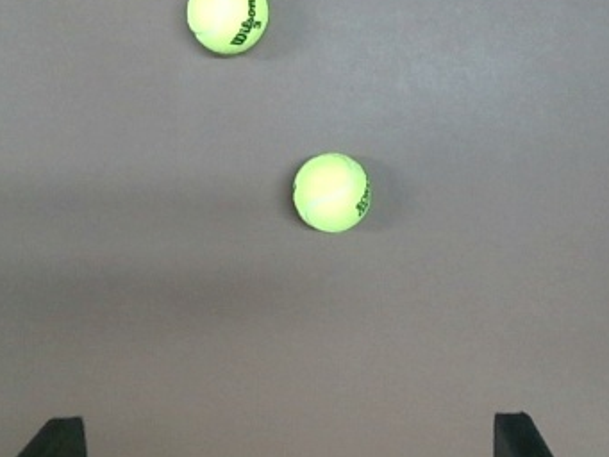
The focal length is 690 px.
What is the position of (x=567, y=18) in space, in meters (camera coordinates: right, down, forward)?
(0.239, -0.191, 0.606)

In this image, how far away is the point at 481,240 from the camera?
641 mm

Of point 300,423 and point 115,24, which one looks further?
point 300,423

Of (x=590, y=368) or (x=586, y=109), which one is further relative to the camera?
(x=590, y=368)

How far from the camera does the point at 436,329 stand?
656mm

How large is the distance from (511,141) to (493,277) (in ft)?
0.42

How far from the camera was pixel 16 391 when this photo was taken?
66.8 cm

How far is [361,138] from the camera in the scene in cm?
62.6

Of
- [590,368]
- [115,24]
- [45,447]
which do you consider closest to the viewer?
[45,447]

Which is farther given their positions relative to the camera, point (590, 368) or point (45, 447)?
point (590, 368)

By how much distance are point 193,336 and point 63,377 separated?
12.8cm

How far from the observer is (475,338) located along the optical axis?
2.157 ft

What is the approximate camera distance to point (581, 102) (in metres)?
0.62

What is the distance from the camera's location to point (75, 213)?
2.096 feet

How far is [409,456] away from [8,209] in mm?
441

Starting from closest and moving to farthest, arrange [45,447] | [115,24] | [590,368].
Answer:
[45,447], [115,24], [590,368]

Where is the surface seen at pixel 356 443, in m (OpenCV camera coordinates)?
(0.050, 0.205, 0.676)

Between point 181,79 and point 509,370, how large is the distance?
1.347 ft

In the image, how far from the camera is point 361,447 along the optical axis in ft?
2.22

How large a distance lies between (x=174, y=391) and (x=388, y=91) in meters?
0.34

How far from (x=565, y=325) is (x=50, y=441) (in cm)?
59.7

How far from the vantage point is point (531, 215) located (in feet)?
2.09

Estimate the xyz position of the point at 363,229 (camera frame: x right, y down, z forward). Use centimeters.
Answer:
(5.5, 0.0, 64.0)
